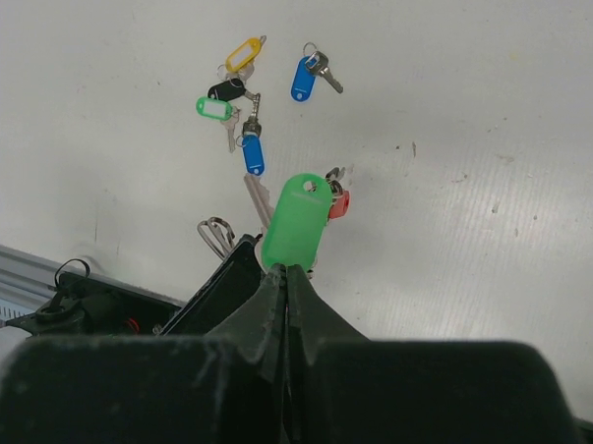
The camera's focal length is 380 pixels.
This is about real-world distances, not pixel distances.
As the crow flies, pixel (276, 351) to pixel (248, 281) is 10.2cm.
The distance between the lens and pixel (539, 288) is 37.1cm.
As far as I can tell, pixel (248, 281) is 17.6cm from the camera.
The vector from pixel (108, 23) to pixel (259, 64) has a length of 22.5cm.
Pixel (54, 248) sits 56.7cm from the camera.
